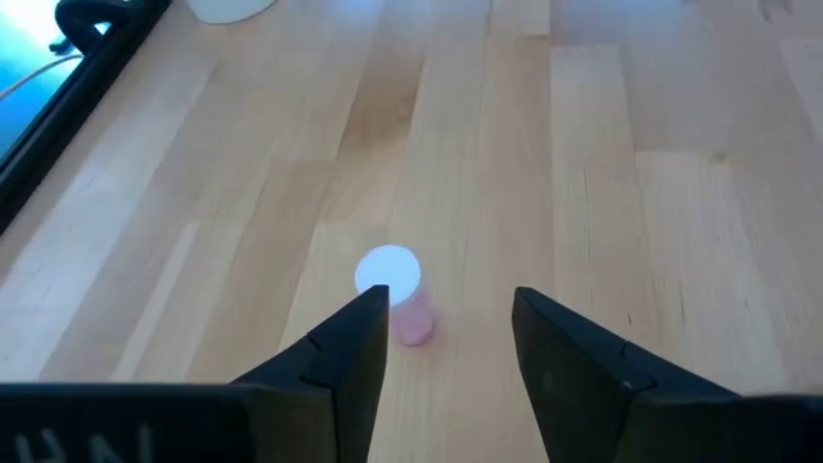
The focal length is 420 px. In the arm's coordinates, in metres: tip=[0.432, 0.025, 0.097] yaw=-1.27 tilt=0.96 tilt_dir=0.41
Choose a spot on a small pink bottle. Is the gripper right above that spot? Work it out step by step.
Small pink bottle: at (390, 264)
Where the gripper would land: (472, 399)
Gap right in the image ~ -0.027 m
Gap up in the image ~ 0.039 m
Image right, in the arm's axes = (cos(yaw), sin(yaw)) = (cos(-1.27), sin(-1.27)) = (0.296, -0.955)
Image up, in the arm's axes = (-sin(yaw), cos(yaw)) = (0.955, 0.296)
Move = gap right * image right + gap up * image up = -0.027 * (0.296, -0.955) + 0.039 * (0.955, 0.296) = (0.029, 0.037) m
Target = tip + move = (0.432, 0.025) + (0.029, 0.037) = (0.461, 0.062) m
Length of the move = sqrt(0.029**2 + 0.037**2) = 0.047 m
Lined up (within 0.02 m)? 0.047 >= 0.02, so no
